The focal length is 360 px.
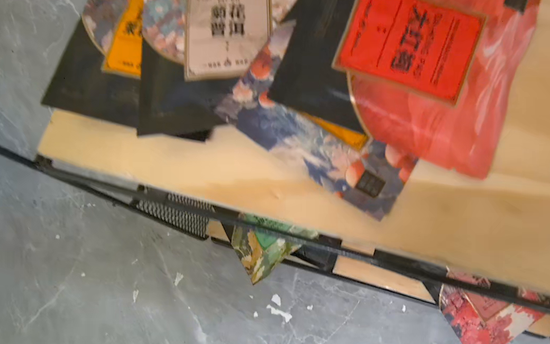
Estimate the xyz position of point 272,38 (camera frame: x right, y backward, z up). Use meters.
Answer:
(0.001, -0.163, 0.051)

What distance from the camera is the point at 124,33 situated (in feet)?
0.623

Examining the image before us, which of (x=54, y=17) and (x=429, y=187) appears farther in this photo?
(x=54, y=17)

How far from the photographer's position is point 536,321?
0.211 m

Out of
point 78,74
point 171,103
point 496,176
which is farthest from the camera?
point 78,74

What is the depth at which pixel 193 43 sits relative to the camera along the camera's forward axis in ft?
0.569

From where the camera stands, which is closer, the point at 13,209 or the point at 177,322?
the point at 177,322

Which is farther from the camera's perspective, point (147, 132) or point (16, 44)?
point (16, 44)

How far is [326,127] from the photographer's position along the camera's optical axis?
0.477 ft

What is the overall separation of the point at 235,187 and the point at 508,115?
109 millimetres

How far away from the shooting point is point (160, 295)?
0.338 metres

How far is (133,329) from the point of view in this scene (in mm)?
336

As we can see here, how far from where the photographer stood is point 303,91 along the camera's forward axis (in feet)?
0.487

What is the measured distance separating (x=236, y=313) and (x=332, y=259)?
0.312 feet

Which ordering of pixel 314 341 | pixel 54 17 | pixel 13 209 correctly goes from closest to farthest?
1. pixel 314 341
2. pixel 13 209
3. pixel 54 17

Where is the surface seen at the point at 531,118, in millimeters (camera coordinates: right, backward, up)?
(96, -121, 19)

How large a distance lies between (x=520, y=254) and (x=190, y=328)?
282 millimetres

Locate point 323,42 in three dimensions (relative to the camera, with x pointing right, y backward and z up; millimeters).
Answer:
(22, -153, 48)

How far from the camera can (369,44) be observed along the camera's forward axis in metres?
0.146

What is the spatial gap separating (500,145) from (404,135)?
3.6cm

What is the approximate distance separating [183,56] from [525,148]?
0.470ft

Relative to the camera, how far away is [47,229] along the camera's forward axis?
0.406m

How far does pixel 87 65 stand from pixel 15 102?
1.145 feet
